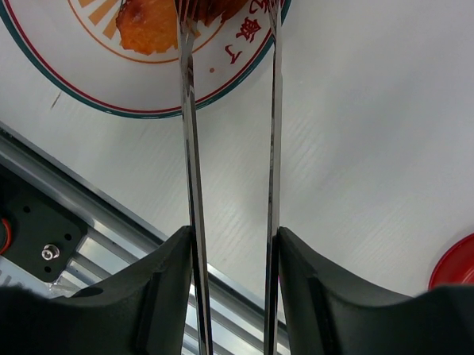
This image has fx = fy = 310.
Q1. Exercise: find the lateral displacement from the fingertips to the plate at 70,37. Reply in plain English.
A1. The off-center distance of the plate at 70,37 from the gripper centerline is 11.6 cm left.

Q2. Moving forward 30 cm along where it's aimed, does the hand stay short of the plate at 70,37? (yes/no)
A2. no

